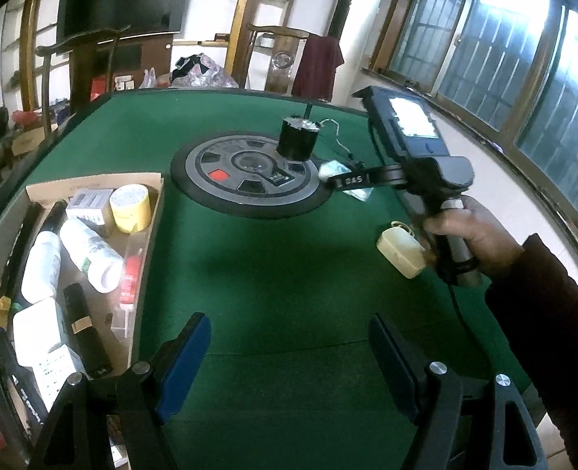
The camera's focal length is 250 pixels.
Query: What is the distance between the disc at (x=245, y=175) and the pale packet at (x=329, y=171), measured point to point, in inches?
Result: I'd say 4.4 inches.
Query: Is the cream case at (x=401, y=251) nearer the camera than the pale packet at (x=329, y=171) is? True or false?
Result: true
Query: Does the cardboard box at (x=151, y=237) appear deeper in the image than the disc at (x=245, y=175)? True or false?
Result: false
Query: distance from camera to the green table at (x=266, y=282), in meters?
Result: Close to 0.209 meters.
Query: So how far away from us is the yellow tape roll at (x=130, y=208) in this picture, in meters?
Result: About 0.189 meters from the camera.
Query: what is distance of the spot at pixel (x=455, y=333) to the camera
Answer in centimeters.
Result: Its depth is about 20.9 centimeters.
